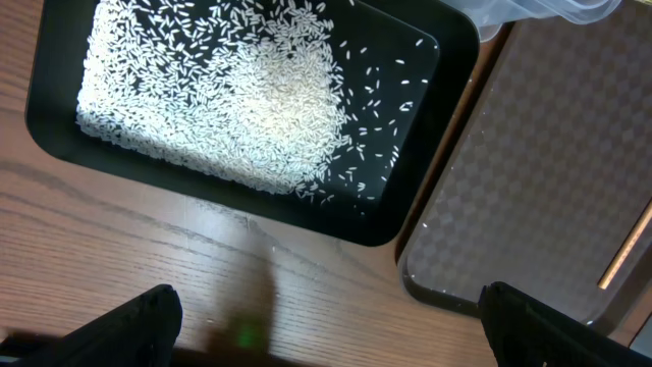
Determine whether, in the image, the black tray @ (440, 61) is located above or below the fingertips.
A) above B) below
A
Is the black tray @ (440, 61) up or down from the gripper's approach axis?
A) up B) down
A
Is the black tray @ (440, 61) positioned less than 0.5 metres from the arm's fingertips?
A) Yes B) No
A
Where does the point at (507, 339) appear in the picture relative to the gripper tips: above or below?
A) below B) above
A
